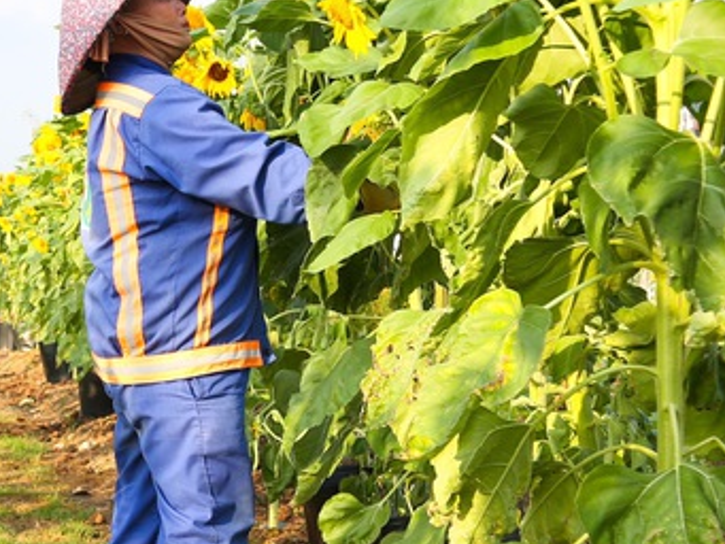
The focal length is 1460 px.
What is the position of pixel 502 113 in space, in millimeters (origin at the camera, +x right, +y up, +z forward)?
(160, 182, 1698)

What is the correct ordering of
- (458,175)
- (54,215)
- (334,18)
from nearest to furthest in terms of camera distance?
(458,175), (334,18), (54,215)

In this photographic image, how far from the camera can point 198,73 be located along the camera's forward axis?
13.1ft

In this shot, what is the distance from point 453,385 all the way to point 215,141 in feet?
4.56

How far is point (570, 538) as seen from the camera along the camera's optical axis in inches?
79.5

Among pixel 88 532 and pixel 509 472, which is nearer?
pixel 509 472

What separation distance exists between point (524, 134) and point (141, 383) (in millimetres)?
1599

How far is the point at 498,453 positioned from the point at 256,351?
134cm

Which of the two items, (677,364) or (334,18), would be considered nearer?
(677,364)

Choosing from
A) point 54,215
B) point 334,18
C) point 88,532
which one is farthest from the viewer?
point 54,215

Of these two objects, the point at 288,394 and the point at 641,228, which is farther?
the point at 288,394

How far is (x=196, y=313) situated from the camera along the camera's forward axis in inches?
122

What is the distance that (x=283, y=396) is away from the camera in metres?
3.10

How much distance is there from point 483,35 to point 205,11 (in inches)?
82.3

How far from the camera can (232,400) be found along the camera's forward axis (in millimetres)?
3123

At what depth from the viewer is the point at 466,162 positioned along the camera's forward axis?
1667 millimetres

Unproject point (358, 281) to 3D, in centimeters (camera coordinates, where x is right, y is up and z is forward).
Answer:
(-1, -2, 294)

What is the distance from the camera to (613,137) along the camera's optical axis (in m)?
1.50

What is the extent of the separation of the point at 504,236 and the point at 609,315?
0.75 meters

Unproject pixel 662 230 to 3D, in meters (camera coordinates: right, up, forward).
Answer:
(0.29, 0.04, 1.46)

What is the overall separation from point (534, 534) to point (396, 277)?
0.80m

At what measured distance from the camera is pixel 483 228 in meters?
1.83

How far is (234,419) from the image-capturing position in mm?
3124
